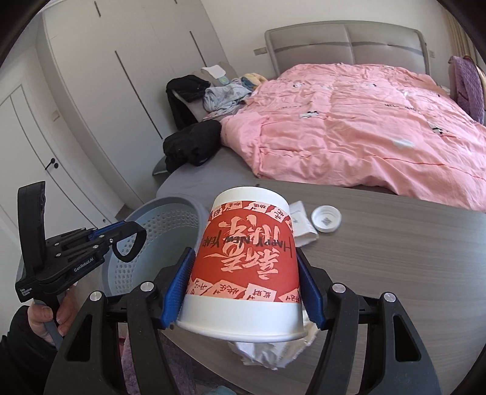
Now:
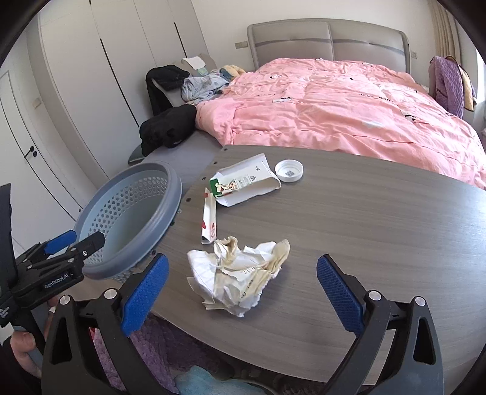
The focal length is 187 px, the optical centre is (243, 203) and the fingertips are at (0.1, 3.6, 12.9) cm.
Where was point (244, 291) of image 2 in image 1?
[280, 356]
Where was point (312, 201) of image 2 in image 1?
[348, 254]
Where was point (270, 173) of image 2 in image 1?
[308, 226]
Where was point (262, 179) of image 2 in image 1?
[300, 234]
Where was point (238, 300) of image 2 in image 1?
[275, 362]
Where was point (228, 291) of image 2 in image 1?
[266, 355]
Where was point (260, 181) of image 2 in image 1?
[298, 236]
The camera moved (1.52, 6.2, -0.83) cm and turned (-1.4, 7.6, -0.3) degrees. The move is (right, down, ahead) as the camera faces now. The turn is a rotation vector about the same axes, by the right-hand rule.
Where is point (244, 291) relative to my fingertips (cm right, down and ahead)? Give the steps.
Same point in image 1: (280, 356)
Lens distortion: too large to triangulate
Depth by eye ≈ 13.8 cm
Right of the camera ≈ 0.1 cm
Down from the camera ≈ 7.0 cm
From the fingertips = (right, down, depth) − fingertips = (0.1, 7.0, 13.8) − (0.1, 3.6, 12.9) = (0.0, 3.4, 0.9) cm
Would the fingertips close on that exact spot? no
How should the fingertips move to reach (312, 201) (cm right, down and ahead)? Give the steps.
Same point in image 1: (348, 254)
Lens distortion: too large to triangulate
Depth by eye ≈ 22.3 cm
Right of the camera ≈ 8.7 cm
Down from the camera ≈ -0.3 cm
From the fingertips = (right, down, depth) − fingertips = (8.7, -0.3, 22.3) − (0.1, 3.6, 12.9) = (8.6, -3.9, 9.4) cm
Would the fingertips close on that exact spot? no
